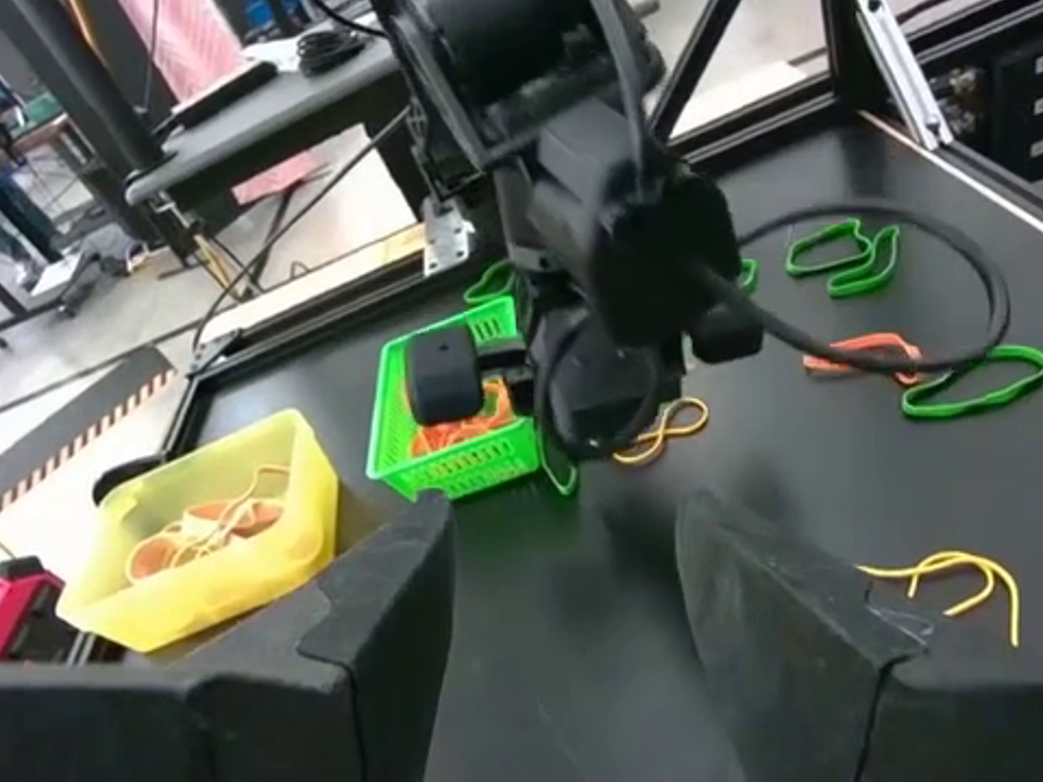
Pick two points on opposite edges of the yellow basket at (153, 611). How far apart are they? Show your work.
True span ≈ 20.4 cm
Edges: (59, 604), (335, 479)
Apparent span = sqrt((335 - 59)^2 + (604 - 479)^2) = 303 px
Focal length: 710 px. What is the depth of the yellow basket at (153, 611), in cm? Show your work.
Distance = focal length * true span / apparent span = 710 * 20.4 / 303 = 47.8 cm
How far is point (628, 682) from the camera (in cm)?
35.2
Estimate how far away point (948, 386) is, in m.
0.397
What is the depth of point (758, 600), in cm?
7.9
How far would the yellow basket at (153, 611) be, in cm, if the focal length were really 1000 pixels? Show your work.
Distance = focal length * true span / apparent span = 1000 * 20.4 / 303 = 67.3 cm
